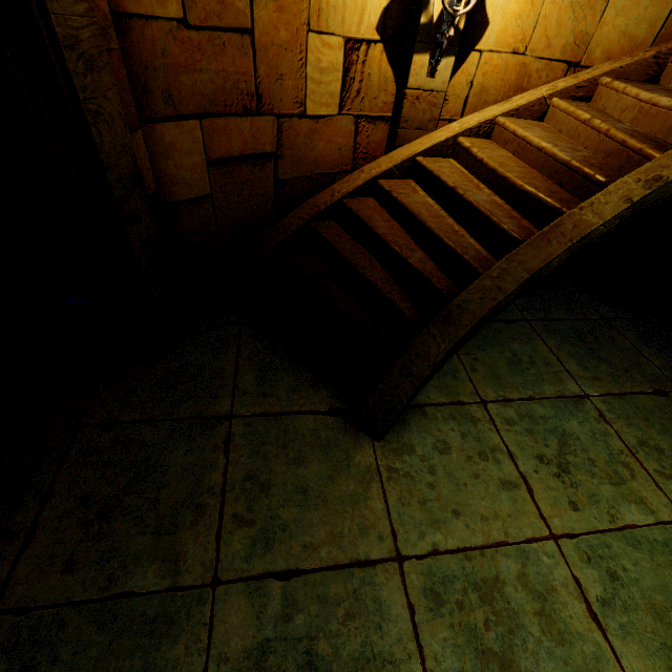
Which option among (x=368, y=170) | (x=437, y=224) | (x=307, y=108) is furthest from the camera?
(x=368, y=170)

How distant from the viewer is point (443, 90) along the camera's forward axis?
3.64 m

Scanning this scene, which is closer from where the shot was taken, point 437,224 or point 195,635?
point 195,635

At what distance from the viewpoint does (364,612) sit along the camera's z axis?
193 cm

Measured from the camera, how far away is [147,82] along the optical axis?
249 centimetres

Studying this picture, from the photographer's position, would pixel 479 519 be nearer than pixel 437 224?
Yes

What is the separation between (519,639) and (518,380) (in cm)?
208

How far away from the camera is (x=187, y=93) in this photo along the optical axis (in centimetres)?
272

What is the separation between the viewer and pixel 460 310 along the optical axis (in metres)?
2.56

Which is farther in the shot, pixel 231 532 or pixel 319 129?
pixel 319 129

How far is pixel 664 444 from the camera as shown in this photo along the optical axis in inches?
117

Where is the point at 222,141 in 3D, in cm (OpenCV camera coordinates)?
(-106, -181, 313)

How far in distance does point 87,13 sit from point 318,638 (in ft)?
12.4

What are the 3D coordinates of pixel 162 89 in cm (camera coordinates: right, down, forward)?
(-134, -190, 259)

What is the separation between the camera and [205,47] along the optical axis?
2645mm

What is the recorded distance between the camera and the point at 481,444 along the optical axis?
2.79 metres

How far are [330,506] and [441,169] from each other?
11.1 feet

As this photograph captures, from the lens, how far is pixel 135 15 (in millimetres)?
2256

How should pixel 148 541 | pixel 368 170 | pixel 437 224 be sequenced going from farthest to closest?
pixel 368 170 > pixel 437 224 > pixel 148 541

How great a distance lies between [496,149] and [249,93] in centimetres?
250

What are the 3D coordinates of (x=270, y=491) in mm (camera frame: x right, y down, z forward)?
(-459, 1091, 2352)

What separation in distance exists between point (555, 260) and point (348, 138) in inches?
106

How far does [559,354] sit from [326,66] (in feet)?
12.6
